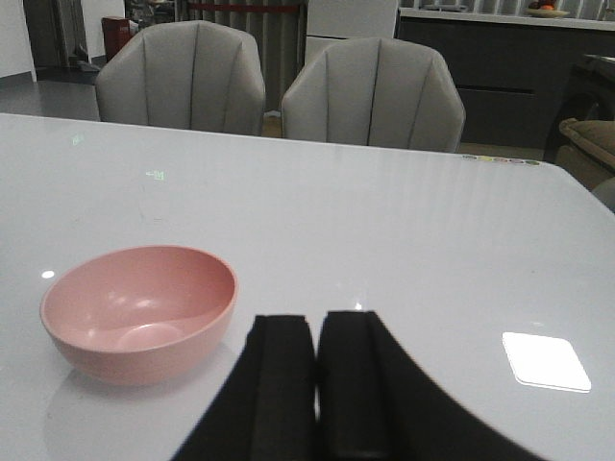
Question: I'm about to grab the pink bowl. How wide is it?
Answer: Looks like 139 mm.

